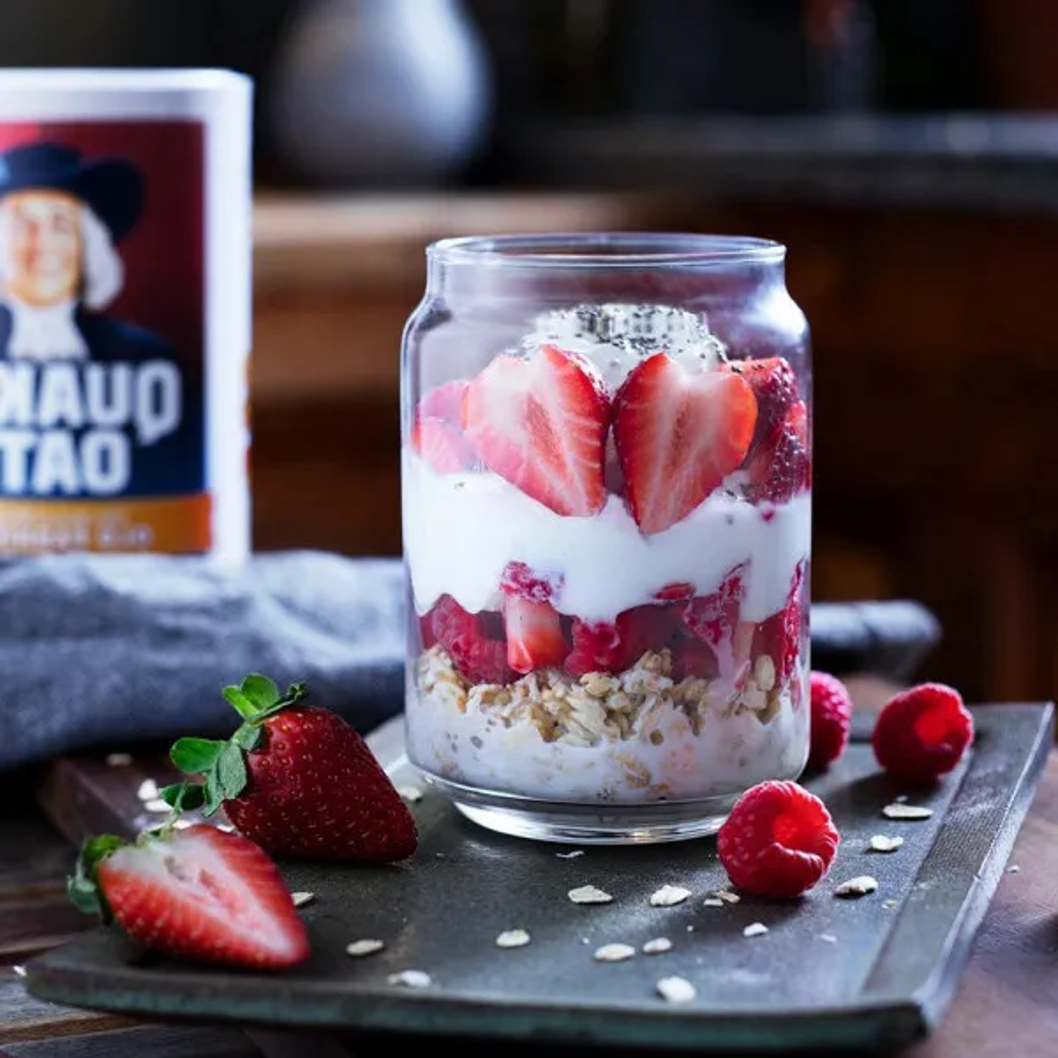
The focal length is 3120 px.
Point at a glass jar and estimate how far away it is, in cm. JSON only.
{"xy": [603, 529], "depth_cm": 57.9}
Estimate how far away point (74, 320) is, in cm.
71.1
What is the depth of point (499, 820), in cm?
60.6
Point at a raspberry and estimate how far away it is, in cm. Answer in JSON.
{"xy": [778, 840], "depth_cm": 56.4}
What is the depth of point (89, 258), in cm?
71.3
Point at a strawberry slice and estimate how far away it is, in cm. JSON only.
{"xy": [194, 896], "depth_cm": 52.2}
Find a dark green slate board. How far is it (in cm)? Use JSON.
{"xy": [619, 1000], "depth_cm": 50.3}
